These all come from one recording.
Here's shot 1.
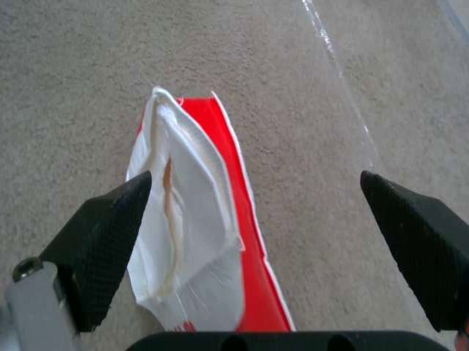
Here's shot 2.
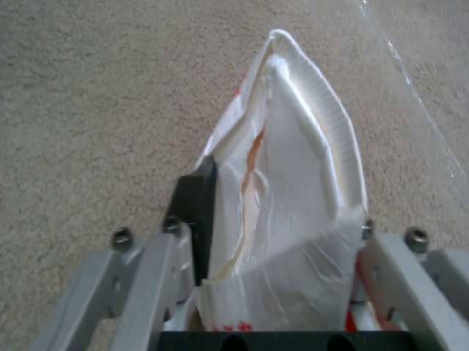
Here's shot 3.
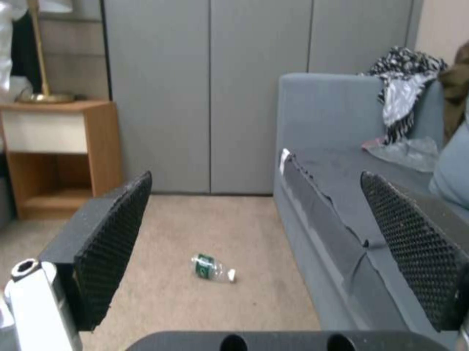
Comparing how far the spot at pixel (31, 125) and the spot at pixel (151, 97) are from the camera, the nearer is the spot at pixel (31, 125).
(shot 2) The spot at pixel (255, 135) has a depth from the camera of 0.142m.
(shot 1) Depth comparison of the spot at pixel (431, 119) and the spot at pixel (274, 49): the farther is the spot at pixel (431, 119).
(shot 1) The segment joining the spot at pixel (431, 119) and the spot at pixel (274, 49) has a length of 0.237m.
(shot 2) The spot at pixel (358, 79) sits 0.222m from the camera.
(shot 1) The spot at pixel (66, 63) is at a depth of 0.177m.
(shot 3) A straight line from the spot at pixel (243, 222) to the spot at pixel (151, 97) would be 0.696m long.
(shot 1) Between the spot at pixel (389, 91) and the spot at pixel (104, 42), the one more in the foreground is the spot at pixel (104, 42).
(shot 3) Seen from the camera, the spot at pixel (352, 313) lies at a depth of 0.485m.
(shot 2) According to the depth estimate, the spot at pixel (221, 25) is 0.201m from the camera.
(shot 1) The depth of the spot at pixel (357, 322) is 0.190m.
